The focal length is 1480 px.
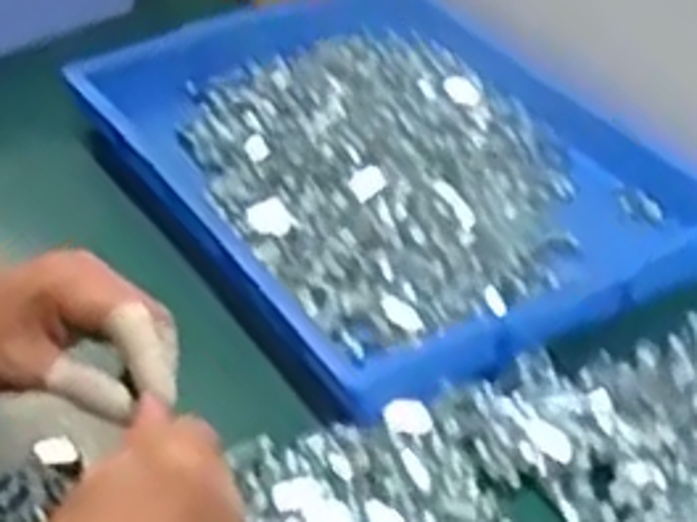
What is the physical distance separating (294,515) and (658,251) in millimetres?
303

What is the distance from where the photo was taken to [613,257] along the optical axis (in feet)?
2.96

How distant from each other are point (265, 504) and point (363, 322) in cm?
16.3

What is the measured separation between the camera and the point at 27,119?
1186mm

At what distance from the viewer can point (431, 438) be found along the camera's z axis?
30.44 inches

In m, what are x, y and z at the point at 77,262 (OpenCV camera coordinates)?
(-0.134, 0.000, 0.739)

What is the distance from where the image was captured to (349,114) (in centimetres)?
104.7

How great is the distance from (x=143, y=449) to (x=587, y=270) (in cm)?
34.4

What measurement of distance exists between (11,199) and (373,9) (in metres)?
0.32

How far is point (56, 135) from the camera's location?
118.2 cm

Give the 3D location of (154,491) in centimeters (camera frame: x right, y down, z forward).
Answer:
(-8.2, 9.7, 63.3)

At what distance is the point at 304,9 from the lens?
46.16 inches

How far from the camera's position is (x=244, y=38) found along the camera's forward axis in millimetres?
1121

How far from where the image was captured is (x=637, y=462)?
0.76 metres

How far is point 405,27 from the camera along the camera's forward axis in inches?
44.89

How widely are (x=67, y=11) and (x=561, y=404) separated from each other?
0.62 m

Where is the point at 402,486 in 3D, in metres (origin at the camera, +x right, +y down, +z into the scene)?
(0.027, 0.111, 0.733)

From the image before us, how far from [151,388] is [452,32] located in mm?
495
